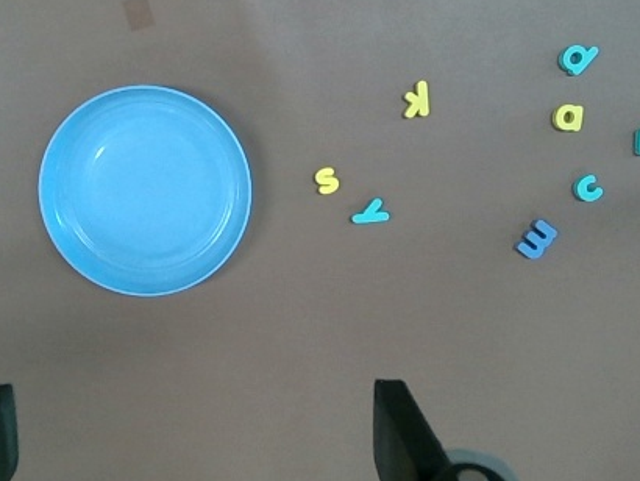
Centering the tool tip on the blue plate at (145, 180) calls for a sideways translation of 3.0 in to the left.
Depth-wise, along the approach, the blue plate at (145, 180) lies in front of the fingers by 16.4 in.
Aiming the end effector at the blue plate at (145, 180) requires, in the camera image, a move up.
